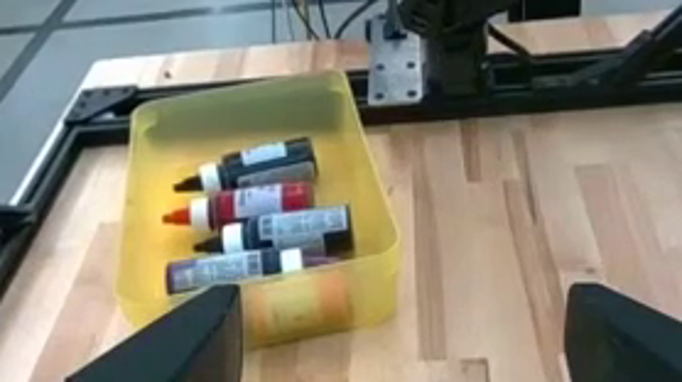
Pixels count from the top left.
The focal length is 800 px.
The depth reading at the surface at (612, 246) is 567 millimeters.
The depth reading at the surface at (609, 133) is 675 millimeters.
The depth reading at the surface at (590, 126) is 685 millimeters.
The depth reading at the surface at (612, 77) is 693 millimeters.
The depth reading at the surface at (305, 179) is 642 millimeters.
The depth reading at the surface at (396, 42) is 792 millimeters.
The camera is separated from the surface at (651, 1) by 2577 millimeters.
